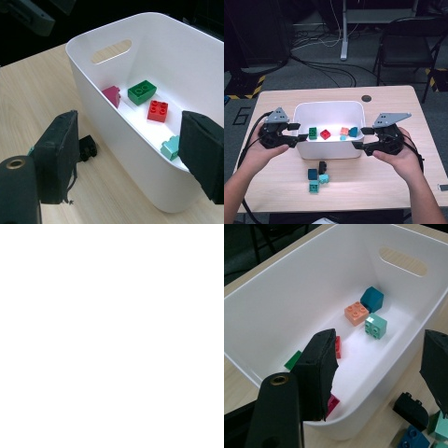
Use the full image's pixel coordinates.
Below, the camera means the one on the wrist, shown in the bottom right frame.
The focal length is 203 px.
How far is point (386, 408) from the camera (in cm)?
28.6
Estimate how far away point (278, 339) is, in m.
0.30
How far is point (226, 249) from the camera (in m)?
1.62
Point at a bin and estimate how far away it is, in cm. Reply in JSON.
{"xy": [281, 294], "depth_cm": 26.7}
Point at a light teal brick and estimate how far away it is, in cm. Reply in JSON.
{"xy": [376, 326], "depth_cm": 32.1}
